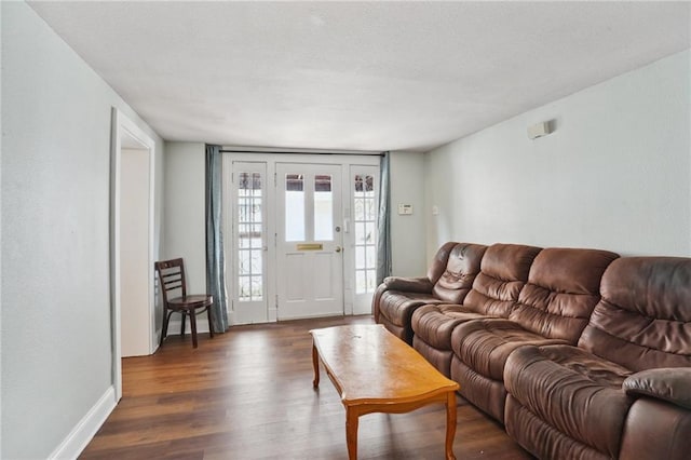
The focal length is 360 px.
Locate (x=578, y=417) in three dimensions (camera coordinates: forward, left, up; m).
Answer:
(1.61, -1.05, -0.84)

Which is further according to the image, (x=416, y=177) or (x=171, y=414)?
(x=416, y=177)

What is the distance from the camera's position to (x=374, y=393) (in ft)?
5.77

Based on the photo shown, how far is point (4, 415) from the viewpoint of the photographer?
1460mm

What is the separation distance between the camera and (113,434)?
2.20 meters

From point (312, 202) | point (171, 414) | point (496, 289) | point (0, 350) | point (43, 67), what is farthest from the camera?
point (312, 202)

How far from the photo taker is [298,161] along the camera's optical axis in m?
4.75

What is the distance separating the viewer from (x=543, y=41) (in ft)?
6.54

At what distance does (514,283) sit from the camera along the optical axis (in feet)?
10.1

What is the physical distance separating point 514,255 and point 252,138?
3013 mm

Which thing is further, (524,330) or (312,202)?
(312,202)

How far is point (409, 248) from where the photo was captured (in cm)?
513

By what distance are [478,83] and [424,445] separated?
2.41 meters

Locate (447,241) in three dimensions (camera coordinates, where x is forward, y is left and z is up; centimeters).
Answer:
(468, -133, -15)

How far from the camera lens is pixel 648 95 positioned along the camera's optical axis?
2346 millimetres

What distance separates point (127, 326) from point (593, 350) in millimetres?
3885

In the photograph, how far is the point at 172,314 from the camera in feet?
13.9

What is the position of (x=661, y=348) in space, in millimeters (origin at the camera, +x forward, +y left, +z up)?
(1929, -1699, -636)

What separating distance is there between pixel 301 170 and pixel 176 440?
3372mm

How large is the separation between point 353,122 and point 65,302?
8.79 feet

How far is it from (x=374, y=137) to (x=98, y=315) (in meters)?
3.13

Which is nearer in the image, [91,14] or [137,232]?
[91,14]

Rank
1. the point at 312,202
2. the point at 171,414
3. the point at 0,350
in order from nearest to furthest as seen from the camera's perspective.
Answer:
the point at 0,350, the point at 171,414, the point at 312,202
